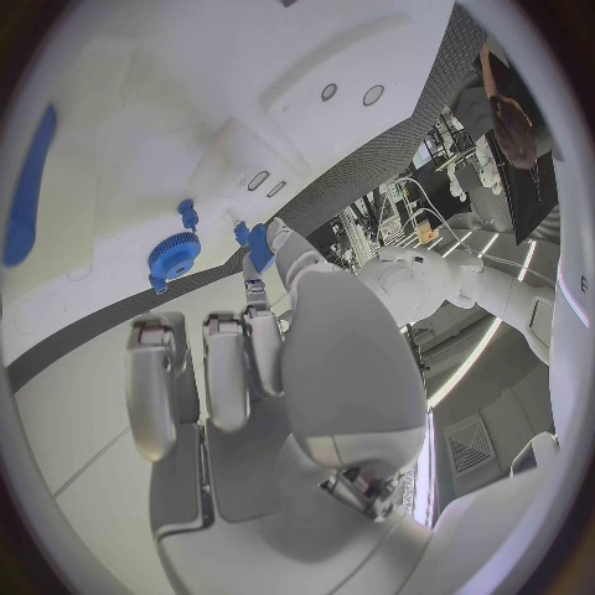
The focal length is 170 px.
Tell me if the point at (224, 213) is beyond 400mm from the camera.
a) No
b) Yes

a) No

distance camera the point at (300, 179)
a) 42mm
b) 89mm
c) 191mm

c) 191mm

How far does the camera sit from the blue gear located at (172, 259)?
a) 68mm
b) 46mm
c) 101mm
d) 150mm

d) 150mm

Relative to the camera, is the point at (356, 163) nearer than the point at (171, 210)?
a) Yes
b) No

b) No

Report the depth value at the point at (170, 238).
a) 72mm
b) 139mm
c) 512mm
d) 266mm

b) 139mm

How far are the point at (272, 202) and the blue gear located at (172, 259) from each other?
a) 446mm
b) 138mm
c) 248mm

b) 138mm

